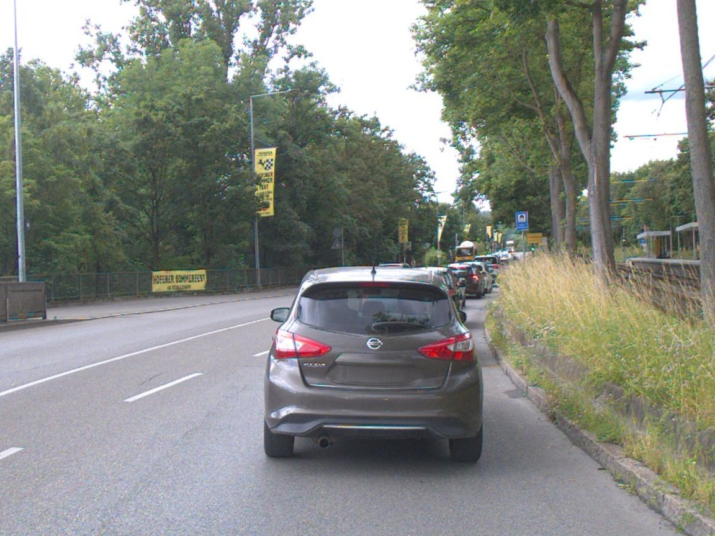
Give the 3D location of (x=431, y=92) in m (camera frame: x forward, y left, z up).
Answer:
(30.37, -2.22, 5.05)

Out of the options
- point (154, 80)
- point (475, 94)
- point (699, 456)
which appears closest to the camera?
point (699, 456)

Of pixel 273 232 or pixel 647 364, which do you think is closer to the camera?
pixel 647 364

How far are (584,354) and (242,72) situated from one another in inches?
2018

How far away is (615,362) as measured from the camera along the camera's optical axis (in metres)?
10.0

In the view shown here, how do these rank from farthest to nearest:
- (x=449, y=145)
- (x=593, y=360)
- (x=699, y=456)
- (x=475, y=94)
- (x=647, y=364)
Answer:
(x=449, y=145) → (x=475, y=94) → (x=593, y=360) → (x=647, y=364) → (x=699, y=456)

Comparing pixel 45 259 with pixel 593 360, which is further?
pixel 45 259

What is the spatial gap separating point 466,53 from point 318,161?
41.9 meters

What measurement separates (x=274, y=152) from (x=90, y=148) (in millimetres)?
15413

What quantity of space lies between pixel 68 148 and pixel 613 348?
3541cm

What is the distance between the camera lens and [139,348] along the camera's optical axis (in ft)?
59.7

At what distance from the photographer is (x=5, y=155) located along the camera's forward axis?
124ft

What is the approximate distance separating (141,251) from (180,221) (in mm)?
2564

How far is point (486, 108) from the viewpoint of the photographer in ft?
108

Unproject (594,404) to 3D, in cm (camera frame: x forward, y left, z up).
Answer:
(921, -214, -118)

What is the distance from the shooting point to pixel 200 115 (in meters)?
51.8

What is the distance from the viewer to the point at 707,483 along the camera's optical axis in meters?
6.30

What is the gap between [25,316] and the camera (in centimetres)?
2420

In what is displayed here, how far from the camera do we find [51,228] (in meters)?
38.4

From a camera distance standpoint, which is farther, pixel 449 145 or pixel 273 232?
pixel 273 232

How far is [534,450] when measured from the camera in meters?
8.74

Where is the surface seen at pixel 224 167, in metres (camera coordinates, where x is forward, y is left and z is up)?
(51.65, 6.88, 4.95)

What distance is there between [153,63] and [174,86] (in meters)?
2.14
